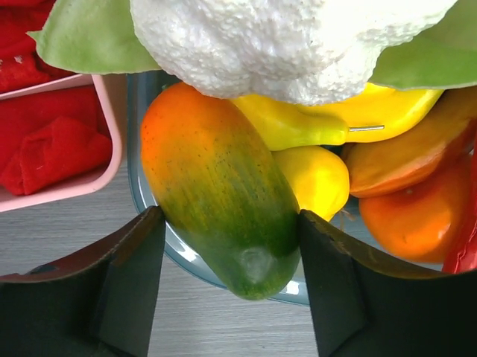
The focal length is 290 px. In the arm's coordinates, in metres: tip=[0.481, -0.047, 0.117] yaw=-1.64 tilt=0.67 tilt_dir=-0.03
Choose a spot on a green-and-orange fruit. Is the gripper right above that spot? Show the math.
Green-and-orange fruit: at (216, 193)
Going straight down, the gripper lands at: (232, 215)
Offset right in the image ≈ -0.005 m
Offset up in the image ≈ 0.019 m
Image right, in the arm's axes = (cos(yaw), sin(yaw)) = (cos(-1.64), sin(-1.64)) = (-0.069, -0.998)
Image up, in the arm's axes = (-sin(yaw), cos(yaw)) = (0.998, -0.069)
Move = offset right × image right + offset up × image up = -0.005 × (-0.069, -0.998) + 0.019 × (0.998, -0.069) = (0.019, 0.004) m
Target = tip + move = (0.481, -0.047) + (0.019, 0.004) = (0.500, -0.043) m
Length of the move = √(0.019² + 0.004²) = 0.019 m
Lined up (within 0.02 m)? 0.019 < 0.02, so yes
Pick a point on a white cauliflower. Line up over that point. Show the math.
White cauliflower: at (298, 44)
Going straight down, the gripper lands at: (232, 215)
Offset right in the image ≈ 0.020 m
Offset up in the image ≈ 0.068 m
Image right, in the arm's axes = (cos(yaw), sin(yaw)) = (cos(-1.64), sin(-1.64)) = (-0.069, -0.998)
Image up, in the arm's axes = (-sin(yaw), cos(yaw)) = (0.998, -0.069)
Move = offset right × image right + offset up × image up = 0.020 × (-0.069, -0.998) + 0.068 × (0.998, -0.069) = (0.066, -0.025) m
Target = tip + move = (0.481, -0.047) + (0.066, -0.025) = (0.547, -0.072) m
Length of the move = √(0.066² + (-0.025)²) = 0.071 m
Lined up before moving (within 0.02 m)? 0.071 ≥ 0.02, so no
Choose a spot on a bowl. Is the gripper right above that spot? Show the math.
Bowl: at (136, 171)
Going straight down, the gripper lands at: (232, 215)
Offset right in the image ≈ -0.053 m
Offset up in the image ≈ 0.019 m
Image right, in the arm's axes = (cos(yaw), sin(yaw)) = (cos(-1.64), sin(-1.64)) = (-0.069, -0.998)
Image up, in the arm's axes = (-sin(yaw), cos(yaw)) = (0.998, -0.069)
Move = offset right × image right + offset up × image up = -0.053 × (-0.069, -0.998) + 0.019 × (0.998, -0.069) = (0.023, 0.052) m
Target = tip + move = (0.481, -0.047) + (0.023, 0.052) = (0.504, 0.005) m
Length of the move = √(0.023² + 0.052²) = 0.057 m
Lined up (within 0.02 m)? 0.057 ≥ 0.02, so no
